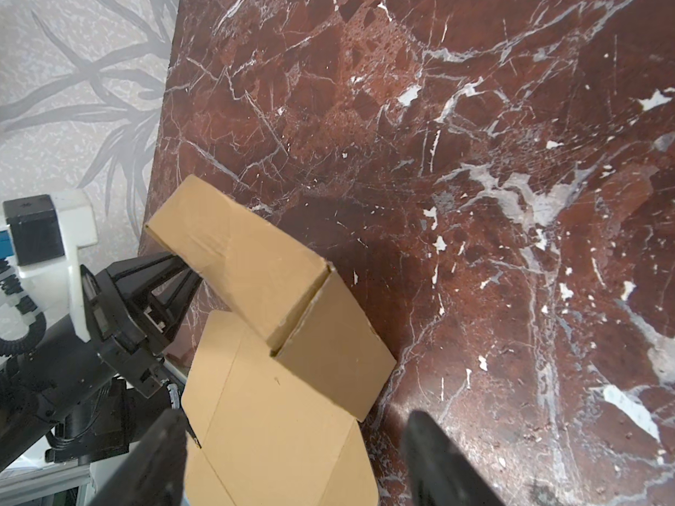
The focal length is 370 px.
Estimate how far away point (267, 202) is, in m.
0.45
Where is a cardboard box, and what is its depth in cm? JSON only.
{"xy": [272, 279], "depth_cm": 21.1}
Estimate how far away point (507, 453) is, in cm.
23.4
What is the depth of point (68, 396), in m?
0.26
